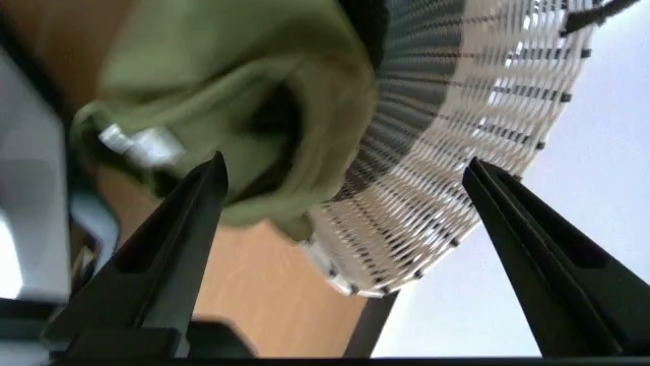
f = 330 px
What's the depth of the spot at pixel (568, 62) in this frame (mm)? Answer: 311
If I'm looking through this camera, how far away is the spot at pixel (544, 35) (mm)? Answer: 331
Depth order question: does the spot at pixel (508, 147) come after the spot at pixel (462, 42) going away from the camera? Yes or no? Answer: No
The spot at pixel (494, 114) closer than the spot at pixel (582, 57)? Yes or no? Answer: No
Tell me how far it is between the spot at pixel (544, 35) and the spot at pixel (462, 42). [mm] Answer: 97
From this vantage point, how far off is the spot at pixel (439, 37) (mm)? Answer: 436
